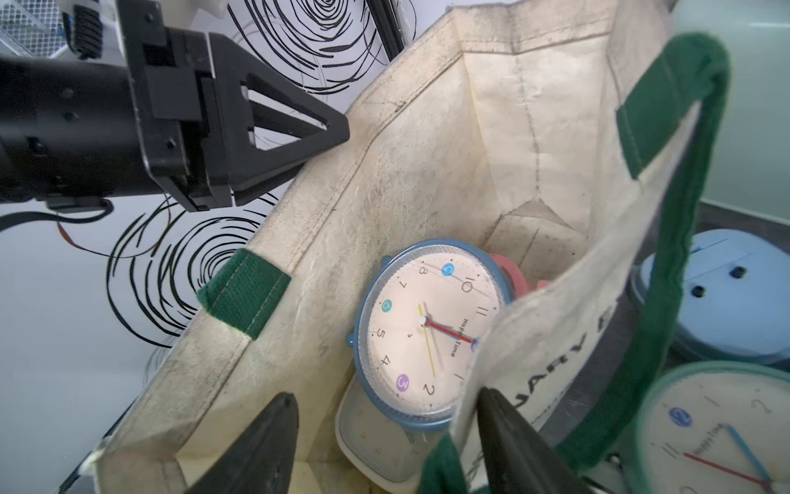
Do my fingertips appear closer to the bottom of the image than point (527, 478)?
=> No
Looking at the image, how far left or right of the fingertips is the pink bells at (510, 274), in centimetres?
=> 8.8 centimetres to the right
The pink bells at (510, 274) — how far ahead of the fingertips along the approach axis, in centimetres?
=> 10.7 centimetres
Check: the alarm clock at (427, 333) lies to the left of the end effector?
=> No
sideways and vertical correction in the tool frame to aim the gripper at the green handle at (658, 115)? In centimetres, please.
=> 10.5 centimetres to the right; 8.2 centimetres up
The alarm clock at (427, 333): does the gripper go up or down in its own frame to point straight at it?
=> Down
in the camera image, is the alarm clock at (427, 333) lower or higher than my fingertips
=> Higher
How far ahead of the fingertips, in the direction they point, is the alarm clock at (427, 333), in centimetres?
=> 8.8 centimetres
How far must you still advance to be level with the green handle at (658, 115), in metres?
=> 0.056 metres
